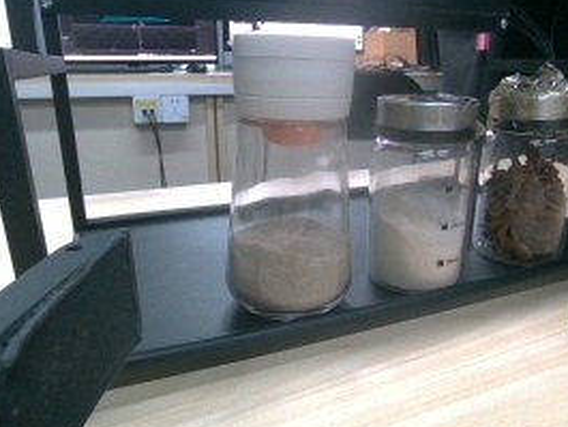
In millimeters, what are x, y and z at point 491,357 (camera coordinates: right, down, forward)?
(107, 74, 231)

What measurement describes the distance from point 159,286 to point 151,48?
5.718 feet

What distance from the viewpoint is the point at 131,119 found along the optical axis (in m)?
1.558

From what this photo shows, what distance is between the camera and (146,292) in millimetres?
284

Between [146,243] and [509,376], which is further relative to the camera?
[146,243]

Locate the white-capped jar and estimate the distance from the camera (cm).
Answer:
(290, 172), 22.2 cm

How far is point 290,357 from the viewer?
23.6cm

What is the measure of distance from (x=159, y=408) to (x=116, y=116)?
4.848 feet

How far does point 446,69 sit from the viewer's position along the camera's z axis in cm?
161.0

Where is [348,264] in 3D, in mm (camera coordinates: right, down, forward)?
(36, 29, 256)

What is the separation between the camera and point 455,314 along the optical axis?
0.272 meters

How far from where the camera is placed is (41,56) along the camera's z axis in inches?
8.32

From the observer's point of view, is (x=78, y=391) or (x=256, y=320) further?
(x=256, y=320)

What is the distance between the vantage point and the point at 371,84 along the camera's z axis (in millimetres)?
1101

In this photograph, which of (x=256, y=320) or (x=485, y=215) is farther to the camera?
(x=485, y=215)

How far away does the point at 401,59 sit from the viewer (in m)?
2.143

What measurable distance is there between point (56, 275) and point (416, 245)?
0.226 meters

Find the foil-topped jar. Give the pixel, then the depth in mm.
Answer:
[532,168], 314 mm

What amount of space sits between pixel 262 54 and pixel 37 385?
0.539 feet
